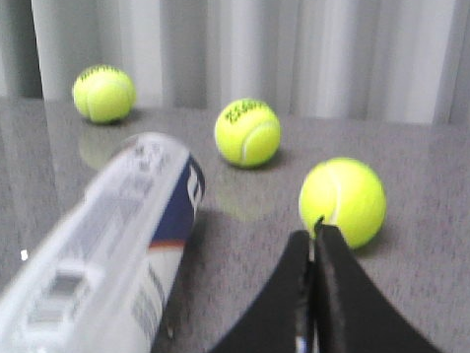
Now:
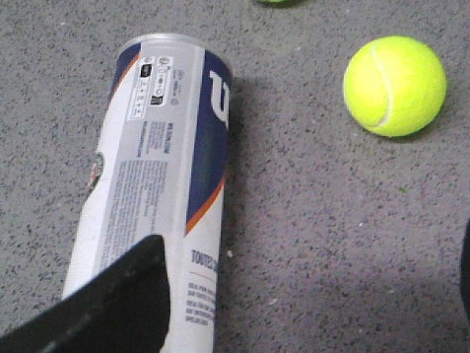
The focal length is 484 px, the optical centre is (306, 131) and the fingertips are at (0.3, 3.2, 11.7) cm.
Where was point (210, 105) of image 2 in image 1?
[186, 185]
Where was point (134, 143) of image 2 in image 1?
[118, 187]
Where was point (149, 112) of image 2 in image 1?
[135, 172]
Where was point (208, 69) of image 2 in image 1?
[189, 164]
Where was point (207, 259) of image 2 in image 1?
[159, 285]
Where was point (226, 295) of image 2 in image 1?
out of view
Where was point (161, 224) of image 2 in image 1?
[128, 237]
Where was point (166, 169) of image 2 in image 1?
[141, 206]
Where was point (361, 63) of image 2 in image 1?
[315, 174]
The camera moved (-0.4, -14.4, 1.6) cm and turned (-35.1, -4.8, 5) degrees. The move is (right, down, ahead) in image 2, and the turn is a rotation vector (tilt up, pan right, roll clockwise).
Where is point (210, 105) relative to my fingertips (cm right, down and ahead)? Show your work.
In image 1: (186, 185)
Lens distortion: small
With the camera's turn undone = (186, 185) rotated by (35.1, 4.8, -5) degrees = (209, -122)
Shift in y = -122 - 105 = -227 px
Pixels from centre = -122 - 131 = -253 px
Depth = (focal length * move down - pixels from centre * move ahead) / shift = (484 * (-14.4) - (-253) * 1.6) / (-227) = (-6969.6 - (-404.8)) / (-227) = -6564.8 / (-227) = 28.9 cm
Right of the camera = (x - centre x) * depth / focal length = (210 - 306) * 28.9 / 484 = -5.7 cm
Down from the camera = (y - centre y) * depth / focal length = (105 - 131) * 28.9 / 484 = -1.6 cm
Offset = (right, down, depth) - fingertips = (-5.7, -1.6, 28.9) - (0.3, 3.2, 11.7) = (-6.0, -4.8, 17.2) cm
Between the fingers? no
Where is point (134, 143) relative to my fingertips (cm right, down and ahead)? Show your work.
In image 1: (118, 187)
Lens distortion: small
With the camera's turn undone = (118, 187) rotated by (35.1, 4.8, -5) degrees = (138, -111)
Shift in y = -111 - 143 = -254 px
Pixels from centre = -111 - 131 = -242 px
Depth = (focal length * move down - pixels from centre * move ahead) / shift = (484 * (-14.4) - (-242) * 1.6) / (-254) = (-6969.6 - (-387.2)) / (-254) = -6582.4 / (-254) = 25.9 cm
Right of the camera = (x - centre x) * depth / focal length = (134 - 306) * 25.9 / 484 = -9.2 cm
Down from the camera = (y - centre y) * depth / focal length = (143 - 131) * 25.9 / 484 = 0.6 cm
Offset = (right, down, depth) - fingertips = (-9.2, 0.6, 25.9) - (0.3, 3.2, 11.7) = (-9.5, -2.6, 14.2) cm
Between the fingers? no
